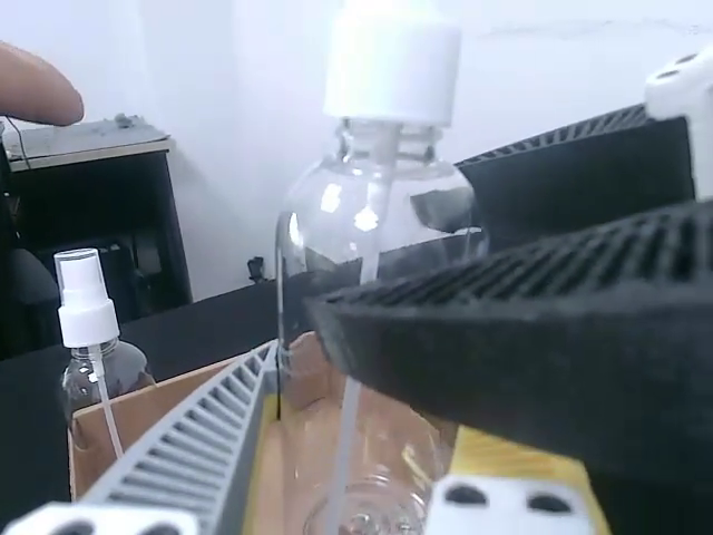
> Distance, the box wall @ (155, 395) to the point at (572, 61)?
~708 mm.
> How far is the point at (178, 140) located from the point at (265, 165)?
~300 mm.
> Determine whether the box wall @ (155, 395) is located at a distance greater than 100 mm from the camera. Answer yes or no.
Yes.
> The point at (425, 163) — depth?
~94 mm.
> Find the distance between the point at (30, 470) and the camera.
~305 mm.
> Give me the depth of the point at (265, 165).
~1637 mm.
> What's the difference between how far the point at (74, 195) is and how far the point at (572, 61) is from the camera?
~795 mm.
> How far off is the point at (178, 140) from whoever took this picture?
~1660 mm.
